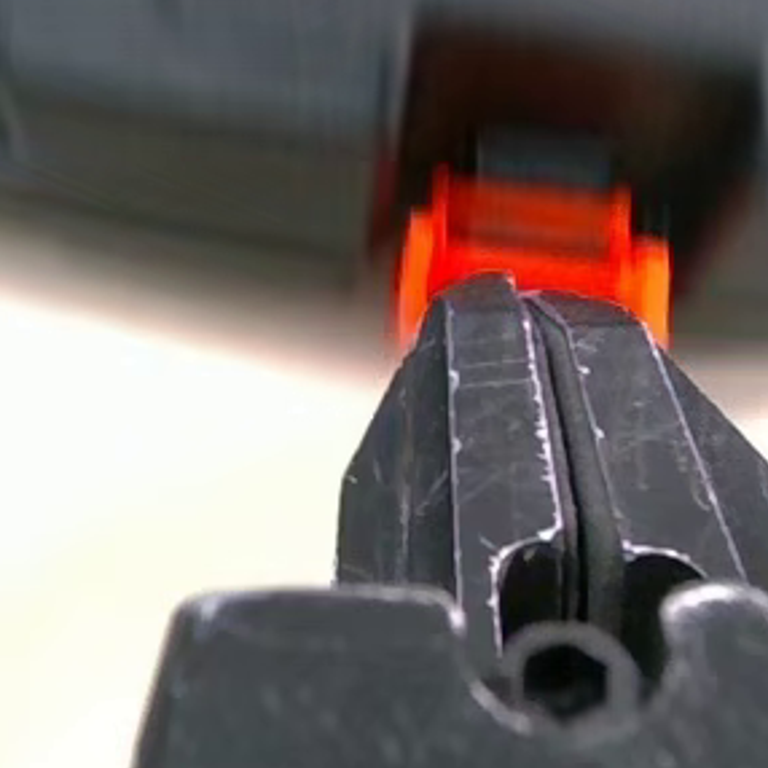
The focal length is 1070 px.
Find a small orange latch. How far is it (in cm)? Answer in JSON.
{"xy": [570, 243], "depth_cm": 10.3}
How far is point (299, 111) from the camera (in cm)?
10.2
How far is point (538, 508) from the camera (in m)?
0.063
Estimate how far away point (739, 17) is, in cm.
10.5
